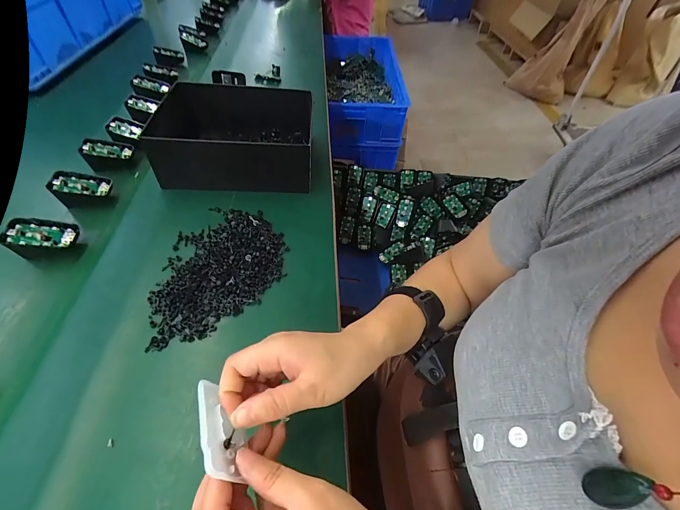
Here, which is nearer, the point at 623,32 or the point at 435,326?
the point at 435,326

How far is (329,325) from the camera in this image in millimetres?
379

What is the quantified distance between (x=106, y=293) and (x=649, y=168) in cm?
48.8

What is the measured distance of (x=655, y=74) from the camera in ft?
4.778

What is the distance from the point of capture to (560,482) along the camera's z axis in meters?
0.175

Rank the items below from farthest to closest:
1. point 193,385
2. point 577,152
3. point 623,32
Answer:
point 623,32 > point 193,385 > point 577,152

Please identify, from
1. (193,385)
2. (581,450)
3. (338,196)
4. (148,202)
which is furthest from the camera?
(338,196)

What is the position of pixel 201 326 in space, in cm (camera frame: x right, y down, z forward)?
(-15.2, 7.9, 34.3)

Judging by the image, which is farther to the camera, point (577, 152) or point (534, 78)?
point (534, 78)

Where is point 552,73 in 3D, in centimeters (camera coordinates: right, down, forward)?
(110.7, -94.4, 162.4)

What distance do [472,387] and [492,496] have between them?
0.217 feet

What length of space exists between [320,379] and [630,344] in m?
0.183

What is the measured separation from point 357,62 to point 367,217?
777 mm

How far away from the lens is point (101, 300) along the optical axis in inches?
13.87

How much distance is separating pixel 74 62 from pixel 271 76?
448 mm

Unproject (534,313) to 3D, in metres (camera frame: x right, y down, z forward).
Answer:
(0.134, 0.040, 0.214)

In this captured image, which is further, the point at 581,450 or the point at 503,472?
the point at 503,472

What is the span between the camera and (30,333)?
0.325 meters

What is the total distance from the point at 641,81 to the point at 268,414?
244.5 centimetres

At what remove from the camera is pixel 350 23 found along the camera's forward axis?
115.6cm

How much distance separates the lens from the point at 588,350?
180mm

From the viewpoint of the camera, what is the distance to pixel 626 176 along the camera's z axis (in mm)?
183

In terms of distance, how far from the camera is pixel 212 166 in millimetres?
448
